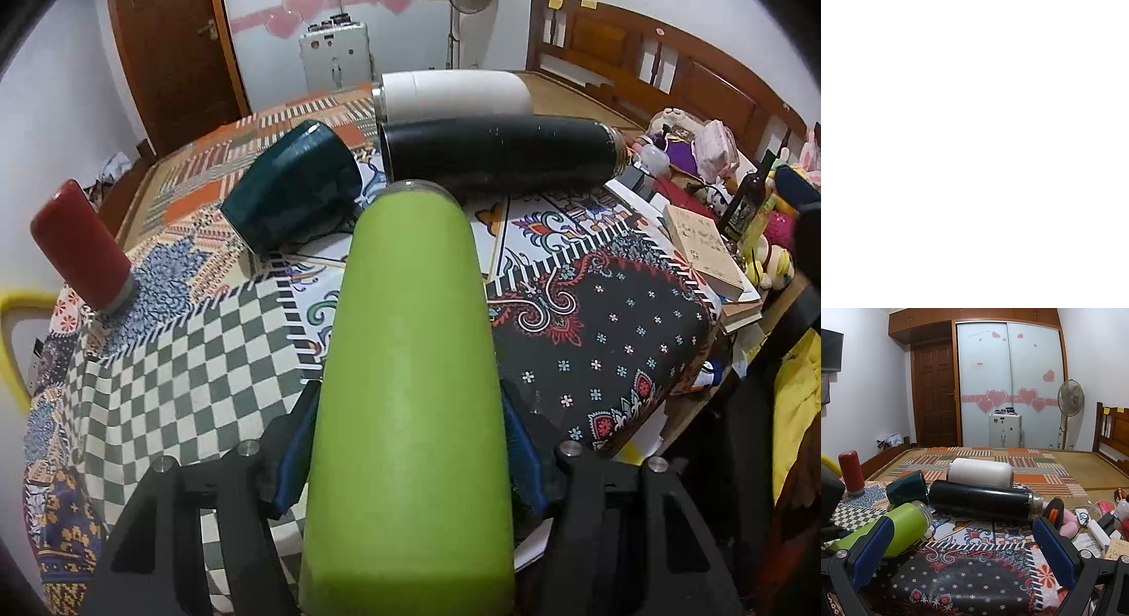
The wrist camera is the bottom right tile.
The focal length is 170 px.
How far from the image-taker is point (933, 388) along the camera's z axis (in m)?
2.671

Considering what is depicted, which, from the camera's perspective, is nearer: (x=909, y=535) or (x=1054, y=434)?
(x=909, y=535)

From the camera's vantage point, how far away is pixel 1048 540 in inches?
3.46

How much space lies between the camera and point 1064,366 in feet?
5.961

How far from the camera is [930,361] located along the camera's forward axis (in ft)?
8.201

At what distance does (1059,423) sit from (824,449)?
278.2cm

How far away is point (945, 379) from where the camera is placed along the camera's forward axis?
2601 mm

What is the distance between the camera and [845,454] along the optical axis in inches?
13.42

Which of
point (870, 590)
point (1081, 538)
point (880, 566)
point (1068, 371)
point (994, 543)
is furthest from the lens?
point (1068, 371)

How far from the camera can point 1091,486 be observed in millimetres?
775

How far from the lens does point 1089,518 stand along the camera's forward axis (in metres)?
0.508

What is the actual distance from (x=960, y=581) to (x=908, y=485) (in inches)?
8.64

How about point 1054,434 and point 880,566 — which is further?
point 1054,434

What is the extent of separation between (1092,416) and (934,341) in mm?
2734

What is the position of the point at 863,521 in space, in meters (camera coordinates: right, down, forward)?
(-0.238, 0.125, 0.280)

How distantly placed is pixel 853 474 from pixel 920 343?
10.066 feet

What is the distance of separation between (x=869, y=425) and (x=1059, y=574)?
2168 mm

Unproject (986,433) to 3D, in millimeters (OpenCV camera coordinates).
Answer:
(164, -393, 2285)

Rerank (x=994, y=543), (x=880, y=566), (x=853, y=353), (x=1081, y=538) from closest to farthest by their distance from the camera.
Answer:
(x=880, y=566) < (x=994, y=543) < (x=1081, y=538) < (x=853, y=353)

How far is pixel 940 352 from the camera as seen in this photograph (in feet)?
7.985

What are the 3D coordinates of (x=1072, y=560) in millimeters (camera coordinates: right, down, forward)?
(50, 48, 62)

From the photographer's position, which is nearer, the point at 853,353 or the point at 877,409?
the point at 853,353

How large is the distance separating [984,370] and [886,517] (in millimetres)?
2291
